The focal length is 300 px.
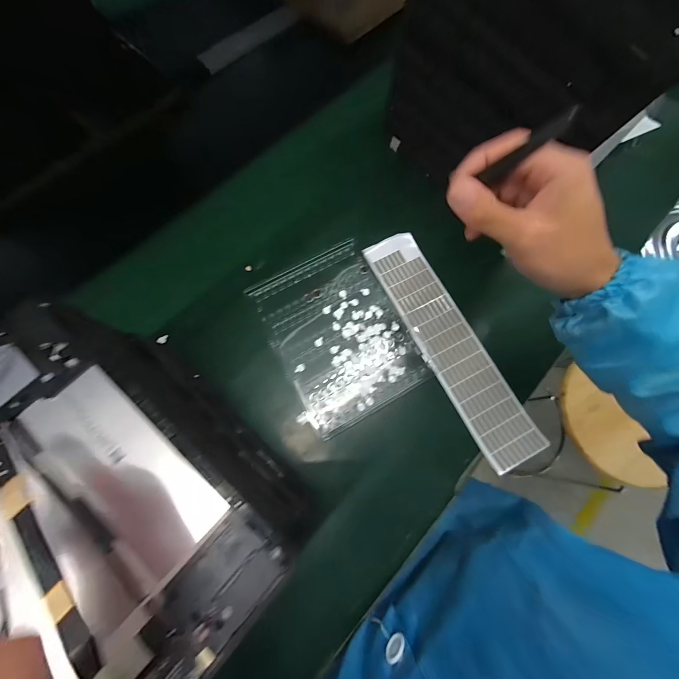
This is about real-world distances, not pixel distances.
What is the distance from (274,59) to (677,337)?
70.9 centimetres

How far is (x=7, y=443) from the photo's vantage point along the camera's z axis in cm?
18.0

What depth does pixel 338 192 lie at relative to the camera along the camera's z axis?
0.43 metres

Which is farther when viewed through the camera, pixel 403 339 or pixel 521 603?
pixel 403 339

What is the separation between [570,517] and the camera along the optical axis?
1045mm

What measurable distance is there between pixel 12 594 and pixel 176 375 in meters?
0.17

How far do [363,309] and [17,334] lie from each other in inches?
12.19

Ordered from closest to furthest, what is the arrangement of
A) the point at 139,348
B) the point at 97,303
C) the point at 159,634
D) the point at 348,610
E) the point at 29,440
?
1. the point at 159,634
2. the point at 29,440
3. the point at 139,348
4. the point at 348,610
5. the point at 97,303

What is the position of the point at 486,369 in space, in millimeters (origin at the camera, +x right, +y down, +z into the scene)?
(182, 38, 375)

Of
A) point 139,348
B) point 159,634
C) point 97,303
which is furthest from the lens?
point 97,303

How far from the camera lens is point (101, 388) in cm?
19.0

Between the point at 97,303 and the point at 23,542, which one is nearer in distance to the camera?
the point at 23,542

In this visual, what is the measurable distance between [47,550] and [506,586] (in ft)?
0.96

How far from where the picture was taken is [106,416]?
0.19 metres

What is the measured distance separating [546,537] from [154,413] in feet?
0.97

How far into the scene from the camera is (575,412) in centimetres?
67.2

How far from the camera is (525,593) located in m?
0.20

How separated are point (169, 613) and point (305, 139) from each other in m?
0.53

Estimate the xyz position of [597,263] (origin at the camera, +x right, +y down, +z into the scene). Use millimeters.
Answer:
(175, -52, 206)

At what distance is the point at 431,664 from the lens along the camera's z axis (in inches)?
8.13

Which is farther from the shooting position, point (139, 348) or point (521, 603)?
point (139, 348)

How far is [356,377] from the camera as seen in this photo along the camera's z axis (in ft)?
1.21

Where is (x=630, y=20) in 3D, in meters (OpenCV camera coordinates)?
(0.193, -0.212, 0.201)
